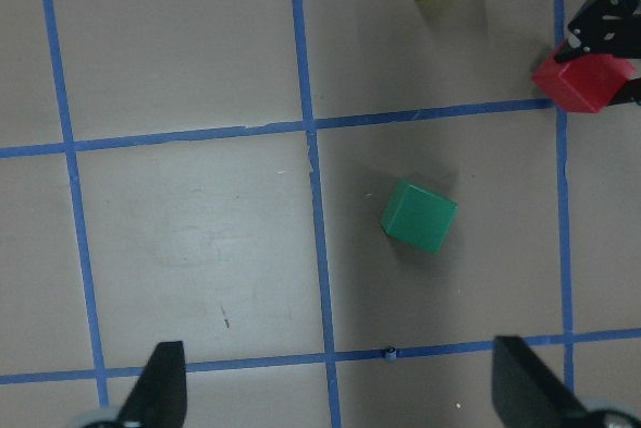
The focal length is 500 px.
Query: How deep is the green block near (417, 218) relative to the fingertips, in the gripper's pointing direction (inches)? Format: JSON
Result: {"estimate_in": 11.3}
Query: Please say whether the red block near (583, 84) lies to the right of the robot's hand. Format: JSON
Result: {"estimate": true}
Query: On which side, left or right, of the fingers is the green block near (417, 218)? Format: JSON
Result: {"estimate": "right"}
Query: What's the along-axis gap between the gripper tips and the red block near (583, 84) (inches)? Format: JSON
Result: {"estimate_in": 11.2}
